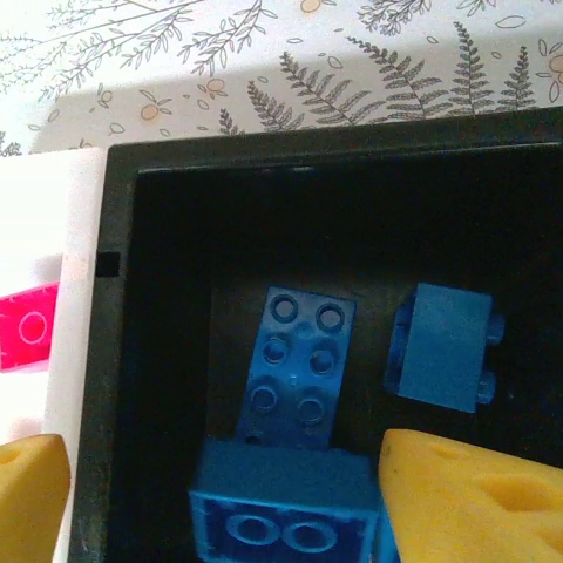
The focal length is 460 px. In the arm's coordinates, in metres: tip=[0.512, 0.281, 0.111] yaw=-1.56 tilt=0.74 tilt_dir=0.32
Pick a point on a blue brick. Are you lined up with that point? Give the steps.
Blue brick: pixel (286, 516)
Where the gripper would land, going straight down: (275, 433)
Gap right in the image: about 0.007 m
Gap up in the image: about -0.018 m
Image right, in the arm's axes = (cos(yaw), sin(yaw)) = (cos(-1.56), sin(-1.56)) = (0.011, -1.000)
Image up, in the arm's axes = (-sin(yaw), cos(yaw)) = (1.000, 0.011)
Move = gap right * image right + gap up * image up = 0.007 * (0.011, -1.000) + (-0.018) * (1.000, 0.011) = (-0.018, -0.007) m
Target = tip + move = (0.512, 0.281) + (-0.018, -0.007) = (0.494, 0.274) m
Length of the move = sqrt((-0.018)^2 + (-0.007)^2) = 0.019 m
Lined up (within 0.02 m)? 0.019 < 0.02, so yes
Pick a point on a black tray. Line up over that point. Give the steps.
Black tray: pixel (116, 352)
Where the gripper would land, going straight down: (275, 433)
Gap right in the image: about -0.030 m
Gap up in the image: about 0.023 m
Image right, in the arm's axes = (cos(yaw), sin(yaw)) = (cos(-1.56), sin(-1.56)) = (0.011, -1.000)
Image up, in the arm's axes = (-sin(yaw), cos(yaw)) = (1.000, 0.011)
Move = gap right * image right + gap up * image up = -0.030 * (0.011, -1.000) + 0.023 * (1.000, 0.011) = (0.023, 0.030) m
Target = tip + move = (0.512, 0.281) + (0.023, 0.030) = (0.535, 0.311) m
Length of the move = sqrt(0.023^2 + 0.030^2) = 0.038 m
Lined up already (within 0.02 m)? 0.038 >= 0.02, so no
